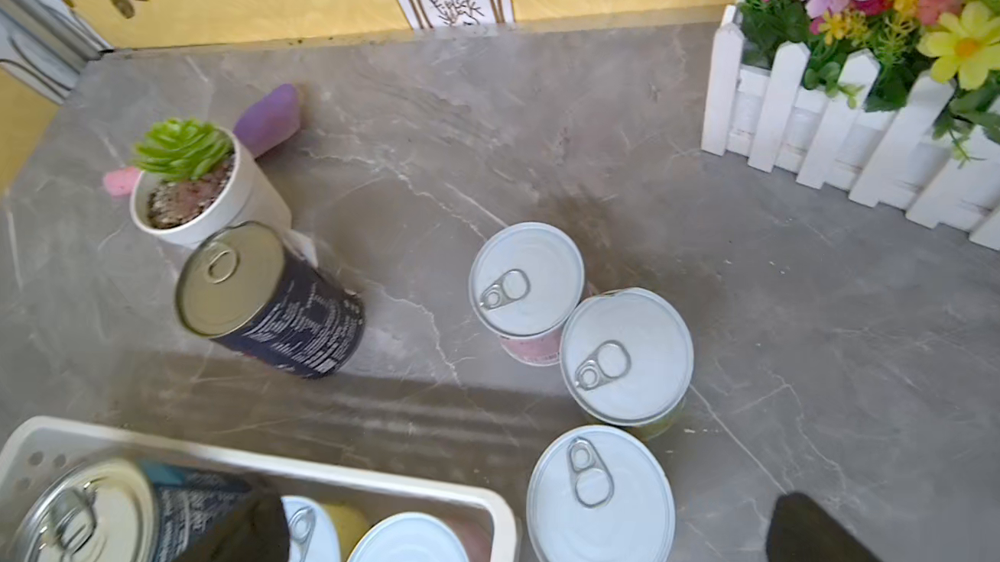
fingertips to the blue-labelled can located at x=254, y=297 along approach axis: 20.0 cm
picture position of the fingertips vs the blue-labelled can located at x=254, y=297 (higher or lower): lower
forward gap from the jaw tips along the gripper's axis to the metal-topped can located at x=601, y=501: 11.9 cm
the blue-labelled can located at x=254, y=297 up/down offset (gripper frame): down 8.9 cm
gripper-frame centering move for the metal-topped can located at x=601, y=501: right 4.3 cm, down 15.2 cm
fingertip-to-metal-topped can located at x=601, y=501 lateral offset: right 4.3 cm
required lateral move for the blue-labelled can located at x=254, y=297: left
